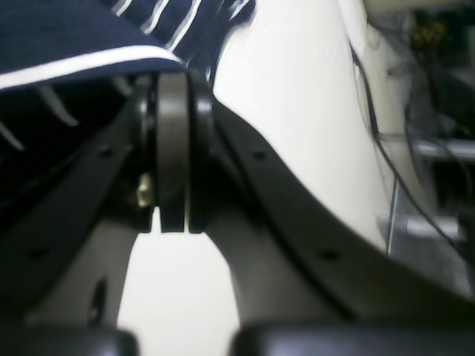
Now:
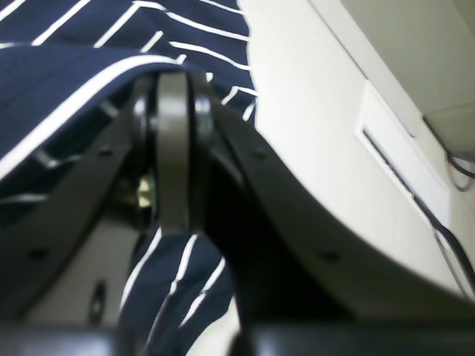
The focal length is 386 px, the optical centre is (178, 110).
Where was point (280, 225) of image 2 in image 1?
on the gripper
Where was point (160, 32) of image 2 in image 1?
out of view
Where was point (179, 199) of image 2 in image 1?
on the gripper
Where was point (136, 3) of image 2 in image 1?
out of view
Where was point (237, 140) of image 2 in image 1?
on the gripper
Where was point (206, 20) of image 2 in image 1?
out of view
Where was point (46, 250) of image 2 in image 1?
on the gripper
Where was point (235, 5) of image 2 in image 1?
out of view
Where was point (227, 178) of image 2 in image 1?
on the gripper
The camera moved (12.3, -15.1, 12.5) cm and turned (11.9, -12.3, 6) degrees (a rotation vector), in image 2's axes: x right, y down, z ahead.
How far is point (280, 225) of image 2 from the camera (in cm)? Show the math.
In image 1: it moves with the camera, so can't triangulate
Depth by eye ≈ 6.3 cm
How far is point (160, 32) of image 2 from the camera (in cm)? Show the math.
In image 1: out of view, so can't triangulate
Depth by eye ≈ 28.6 cm
